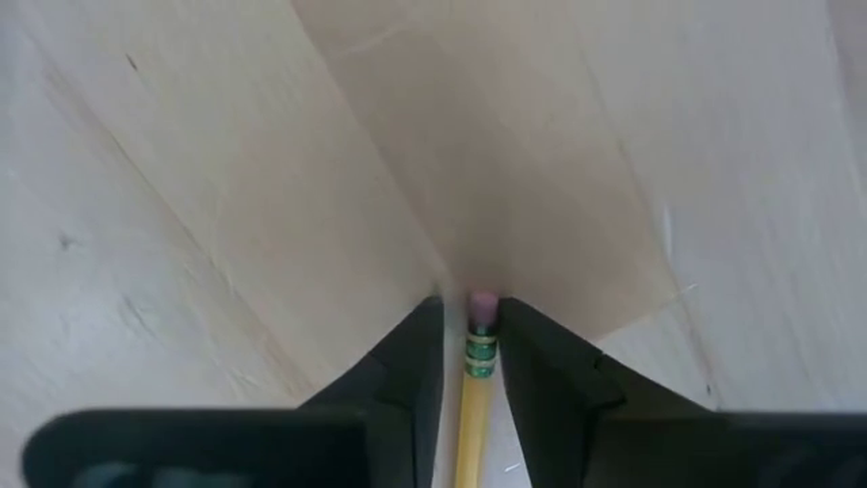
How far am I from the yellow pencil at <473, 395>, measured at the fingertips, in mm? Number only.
20
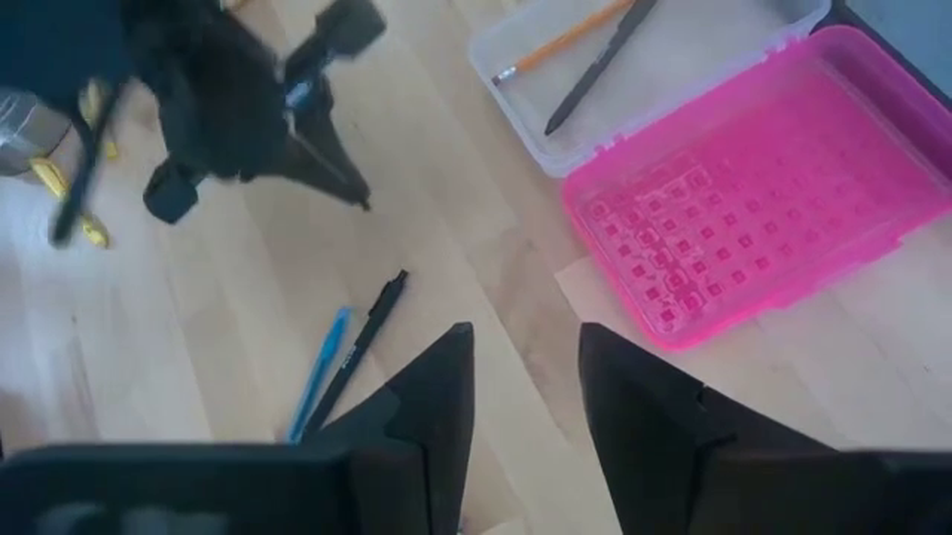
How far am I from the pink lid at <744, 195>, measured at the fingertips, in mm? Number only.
278
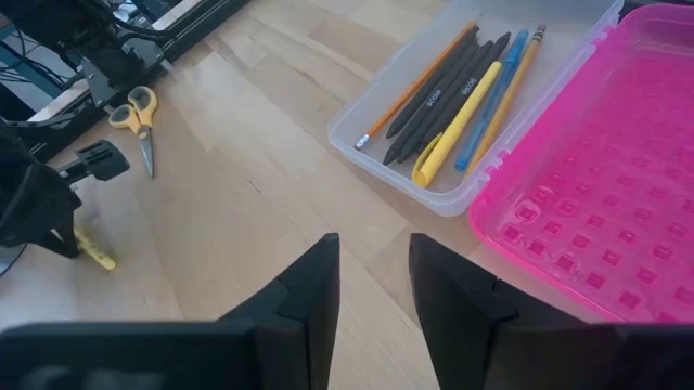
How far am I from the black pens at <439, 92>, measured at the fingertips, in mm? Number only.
236
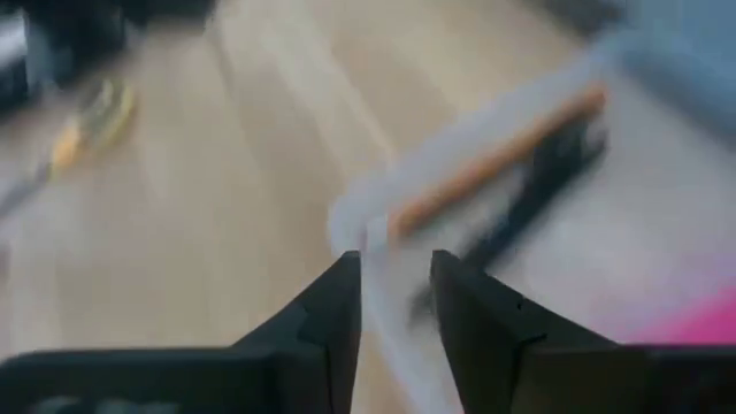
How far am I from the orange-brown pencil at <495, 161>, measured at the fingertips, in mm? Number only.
155
